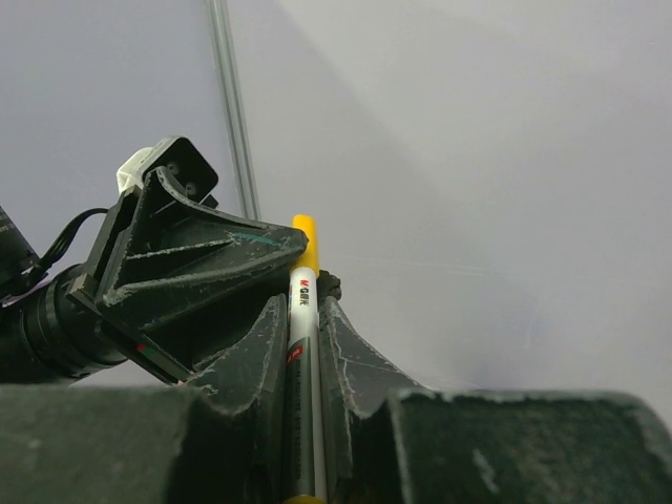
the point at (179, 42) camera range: 84.4 cm
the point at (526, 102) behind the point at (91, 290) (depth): 45.8 cm
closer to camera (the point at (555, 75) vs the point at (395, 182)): The point at (555, 75)
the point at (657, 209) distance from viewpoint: 59.0 cm
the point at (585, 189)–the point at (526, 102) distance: 14.3 cm
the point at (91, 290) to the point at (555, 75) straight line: 63.2 cm
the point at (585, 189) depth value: 63.0 cm
